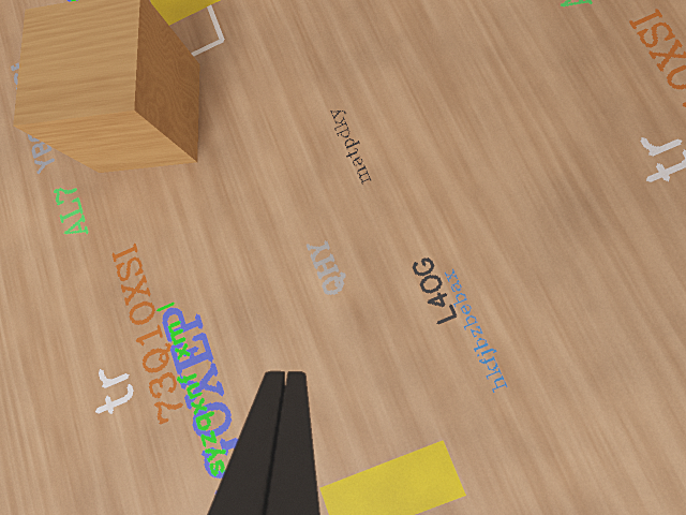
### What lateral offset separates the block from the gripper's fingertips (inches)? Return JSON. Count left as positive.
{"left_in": 3.3}

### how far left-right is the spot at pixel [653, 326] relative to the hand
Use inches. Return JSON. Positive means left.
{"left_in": -5.5}

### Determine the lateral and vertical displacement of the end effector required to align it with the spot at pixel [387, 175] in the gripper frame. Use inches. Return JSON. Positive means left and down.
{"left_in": -1.4, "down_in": -0.3}

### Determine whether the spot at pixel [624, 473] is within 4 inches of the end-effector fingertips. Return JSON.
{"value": false}

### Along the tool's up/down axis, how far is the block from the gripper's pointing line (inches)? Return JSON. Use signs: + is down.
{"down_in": -2.0}

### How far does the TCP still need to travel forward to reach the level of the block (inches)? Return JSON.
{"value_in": 5.0}

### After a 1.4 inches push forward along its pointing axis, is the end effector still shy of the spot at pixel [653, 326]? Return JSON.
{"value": true}

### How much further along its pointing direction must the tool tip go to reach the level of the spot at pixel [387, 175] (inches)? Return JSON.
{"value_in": 5.5}

